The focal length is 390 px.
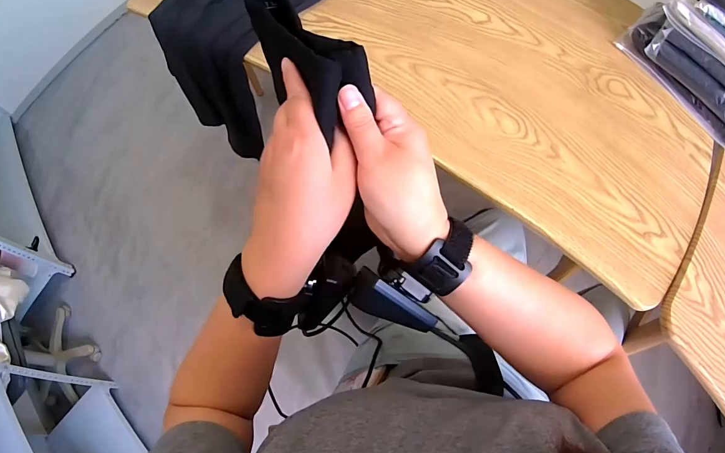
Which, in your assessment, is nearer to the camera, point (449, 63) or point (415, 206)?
point (415, 206)

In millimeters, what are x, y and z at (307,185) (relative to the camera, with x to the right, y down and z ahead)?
(-36, -26, 246)

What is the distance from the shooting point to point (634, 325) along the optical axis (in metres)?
0.590

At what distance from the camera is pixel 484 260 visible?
26.3 centimetres

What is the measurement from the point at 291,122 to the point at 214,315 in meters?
0.165

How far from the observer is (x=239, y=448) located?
0.264 meters

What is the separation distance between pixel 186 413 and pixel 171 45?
66.0cm

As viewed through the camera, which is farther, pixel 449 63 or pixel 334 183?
pixel 449 63

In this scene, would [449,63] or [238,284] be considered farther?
[449,63]

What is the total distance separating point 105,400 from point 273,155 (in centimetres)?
113.8

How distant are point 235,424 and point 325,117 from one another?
0.266 m

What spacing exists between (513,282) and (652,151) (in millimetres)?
356

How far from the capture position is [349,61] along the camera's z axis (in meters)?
0.239

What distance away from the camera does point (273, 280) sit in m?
0.255

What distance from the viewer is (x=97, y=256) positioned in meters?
1.233

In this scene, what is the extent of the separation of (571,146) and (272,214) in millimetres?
375

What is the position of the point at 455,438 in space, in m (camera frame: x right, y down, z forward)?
(0.064, 0.142, 0.225)

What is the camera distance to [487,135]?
44.1cm

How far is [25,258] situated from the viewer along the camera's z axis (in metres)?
0.945

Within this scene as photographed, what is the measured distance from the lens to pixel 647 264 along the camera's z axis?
1.184 feet

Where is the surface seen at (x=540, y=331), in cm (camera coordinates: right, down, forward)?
(13.6, 7.8, 26.1)
